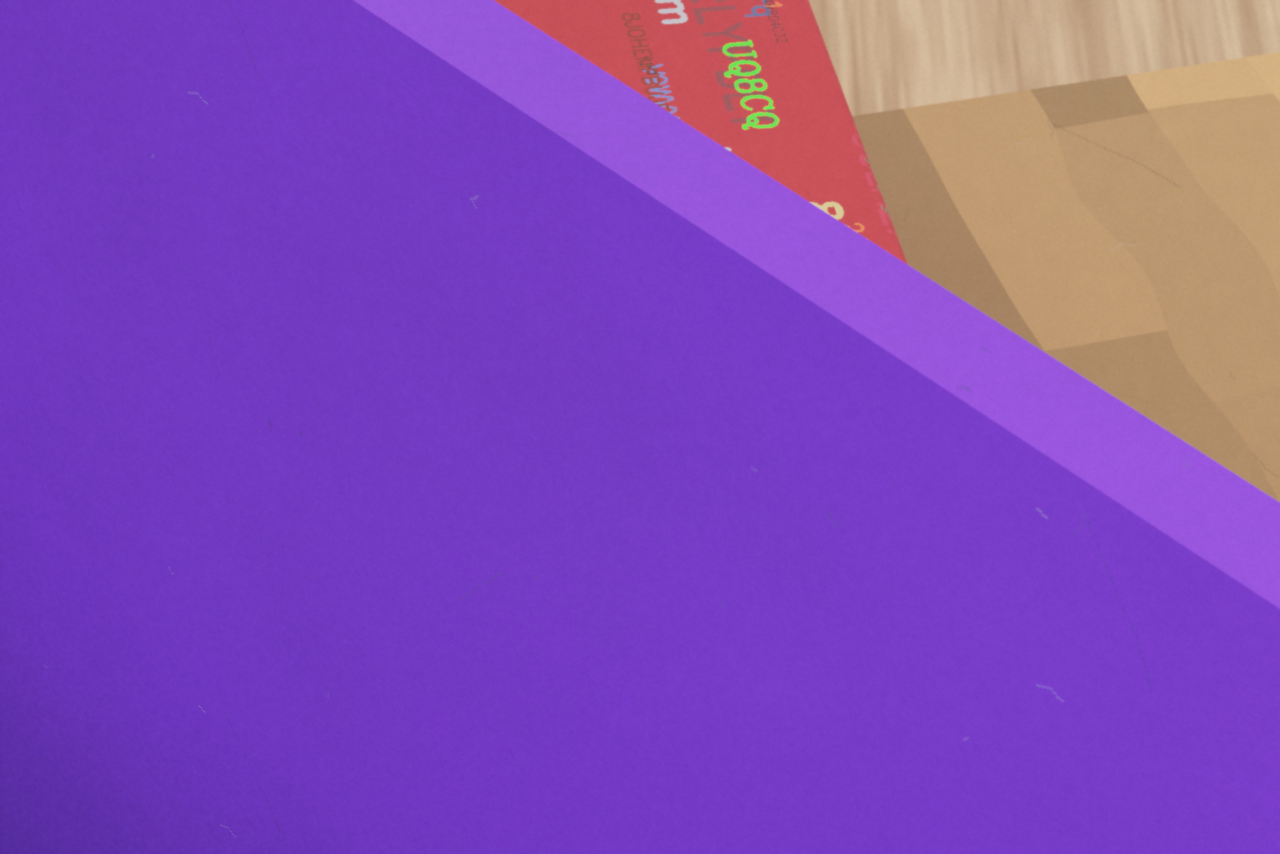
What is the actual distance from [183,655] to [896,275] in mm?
104

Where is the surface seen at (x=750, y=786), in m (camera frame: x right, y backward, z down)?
(0.008, -0.254, 0.025)

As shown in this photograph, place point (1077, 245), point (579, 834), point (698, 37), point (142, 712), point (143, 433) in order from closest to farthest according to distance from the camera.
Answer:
point (579, 834)
point (143, 433)
point (142, 712)
point (698, 37)
point (1077, 245)

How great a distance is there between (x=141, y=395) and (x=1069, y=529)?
101 millimetres

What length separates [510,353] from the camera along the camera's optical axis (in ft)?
0.821

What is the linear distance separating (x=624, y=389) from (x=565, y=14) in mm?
268

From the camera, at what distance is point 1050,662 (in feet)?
0.732

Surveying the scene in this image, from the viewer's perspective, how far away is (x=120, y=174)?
10.94 inches

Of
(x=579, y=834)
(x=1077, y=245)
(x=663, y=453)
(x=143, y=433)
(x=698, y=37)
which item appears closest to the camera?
(x=663, y=453)

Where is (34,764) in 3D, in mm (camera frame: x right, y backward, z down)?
(-57, -343, 32)

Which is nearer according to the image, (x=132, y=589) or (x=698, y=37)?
(x=132, y=589)

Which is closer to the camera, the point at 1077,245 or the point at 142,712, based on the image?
the point at 142,712

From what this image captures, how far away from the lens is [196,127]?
10.49 inches

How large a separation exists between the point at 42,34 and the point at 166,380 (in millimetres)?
30

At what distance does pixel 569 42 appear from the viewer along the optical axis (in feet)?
1.638

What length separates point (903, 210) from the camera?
581mm

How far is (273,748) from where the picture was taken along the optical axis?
30.5cm

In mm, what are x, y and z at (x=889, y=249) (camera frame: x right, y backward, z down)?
(32, -470, -23)

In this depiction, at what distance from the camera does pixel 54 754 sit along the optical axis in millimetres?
338

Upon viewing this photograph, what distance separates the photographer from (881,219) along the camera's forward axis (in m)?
0.474

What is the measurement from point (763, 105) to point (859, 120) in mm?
108

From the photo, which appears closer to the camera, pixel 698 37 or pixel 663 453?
pixel 663 453

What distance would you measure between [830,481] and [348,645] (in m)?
0.068
